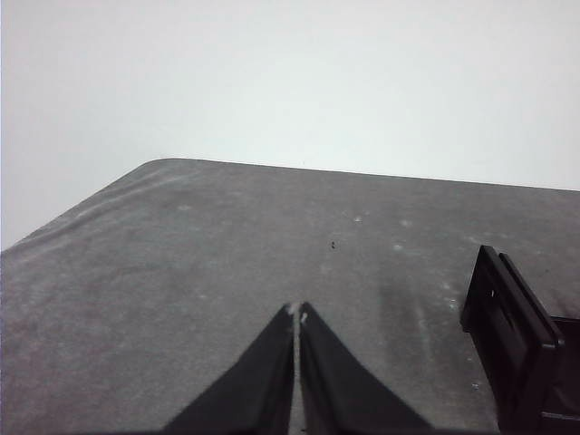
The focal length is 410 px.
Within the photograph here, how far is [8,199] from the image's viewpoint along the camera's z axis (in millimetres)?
833

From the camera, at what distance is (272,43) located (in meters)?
0.670

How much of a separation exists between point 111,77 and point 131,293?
0.487 metres

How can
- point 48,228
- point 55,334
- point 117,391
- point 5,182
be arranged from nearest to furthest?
point 117,391, point 55,334, point 48,228, point 5,182

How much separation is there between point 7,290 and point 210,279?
18.4 centimetres

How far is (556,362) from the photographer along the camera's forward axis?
0.231 meters

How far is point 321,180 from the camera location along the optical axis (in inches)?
27.66

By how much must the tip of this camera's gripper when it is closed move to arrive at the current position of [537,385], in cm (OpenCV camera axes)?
(13.9, 6.8, 11.7)

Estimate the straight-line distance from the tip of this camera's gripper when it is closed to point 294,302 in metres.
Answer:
0.264

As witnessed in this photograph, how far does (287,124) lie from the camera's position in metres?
0.716

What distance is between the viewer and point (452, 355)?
0.329m

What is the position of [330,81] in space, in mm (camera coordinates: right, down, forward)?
(55, -227, 682)

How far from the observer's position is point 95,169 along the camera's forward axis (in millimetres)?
788

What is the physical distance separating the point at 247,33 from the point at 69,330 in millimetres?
522

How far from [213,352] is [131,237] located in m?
0.223

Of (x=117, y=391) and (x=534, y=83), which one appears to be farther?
(x=534, y=83)

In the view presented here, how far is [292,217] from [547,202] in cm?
41.0

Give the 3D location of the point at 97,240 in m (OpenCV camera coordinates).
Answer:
(-0.229, 0.026, 0.474)

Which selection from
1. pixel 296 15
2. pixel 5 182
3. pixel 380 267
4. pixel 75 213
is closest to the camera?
pixel 380 267

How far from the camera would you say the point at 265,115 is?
714 mm

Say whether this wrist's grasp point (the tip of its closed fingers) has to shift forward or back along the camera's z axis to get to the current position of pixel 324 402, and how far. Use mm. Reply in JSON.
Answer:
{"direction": "back", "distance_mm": 47}

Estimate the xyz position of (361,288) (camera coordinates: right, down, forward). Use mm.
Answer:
(64, 70, 408)

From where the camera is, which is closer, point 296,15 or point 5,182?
point 296,15

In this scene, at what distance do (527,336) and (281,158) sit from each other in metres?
0.552

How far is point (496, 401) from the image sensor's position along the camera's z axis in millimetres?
290

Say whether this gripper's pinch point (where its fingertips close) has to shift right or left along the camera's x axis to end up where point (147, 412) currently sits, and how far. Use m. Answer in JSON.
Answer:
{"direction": "left", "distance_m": 0.098}

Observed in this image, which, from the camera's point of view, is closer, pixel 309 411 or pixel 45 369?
pixel 309 411
